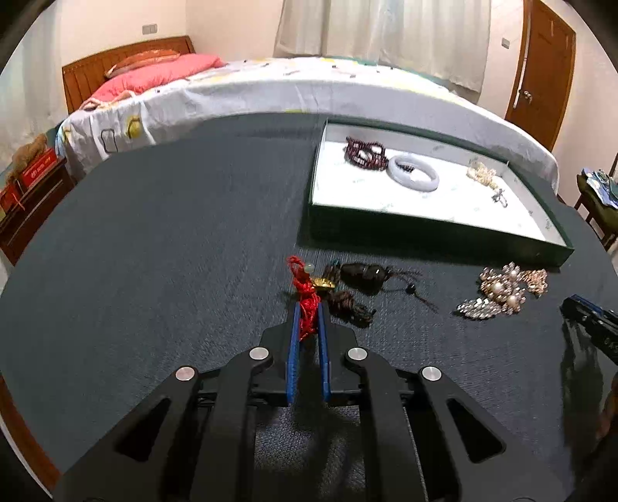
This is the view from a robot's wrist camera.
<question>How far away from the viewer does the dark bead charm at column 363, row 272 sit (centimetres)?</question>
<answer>Close to 16 cm.</answer>
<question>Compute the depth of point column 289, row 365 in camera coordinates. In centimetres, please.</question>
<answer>Roughly 8 cm from the viewpoint.</answer>
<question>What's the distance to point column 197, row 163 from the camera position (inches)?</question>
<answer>Roughly 11 in from the viewpoint.</answer>
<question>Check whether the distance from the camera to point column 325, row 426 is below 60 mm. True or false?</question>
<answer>False</answer>
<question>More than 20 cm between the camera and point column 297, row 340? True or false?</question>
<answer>False</answer>
